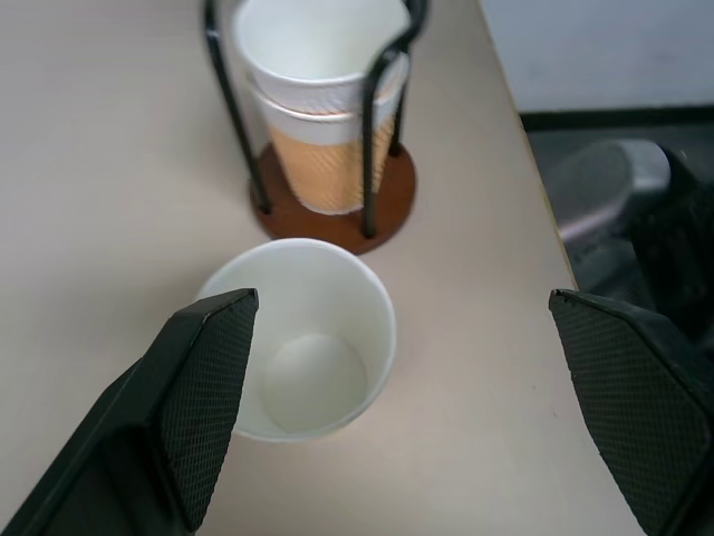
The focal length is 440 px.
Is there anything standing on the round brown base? Yes, stacked paper cups.
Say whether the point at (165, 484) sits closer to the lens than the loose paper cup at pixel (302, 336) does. yes
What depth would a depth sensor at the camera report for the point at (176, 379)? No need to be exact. 6cm
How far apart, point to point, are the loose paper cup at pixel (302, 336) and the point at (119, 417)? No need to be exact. 17cm
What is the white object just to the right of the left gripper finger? An empty paper cup.
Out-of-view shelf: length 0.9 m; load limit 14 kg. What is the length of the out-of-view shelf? 0.9 m
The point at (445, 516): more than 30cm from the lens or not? no
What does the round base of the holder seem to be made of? It seems to be made of wood.
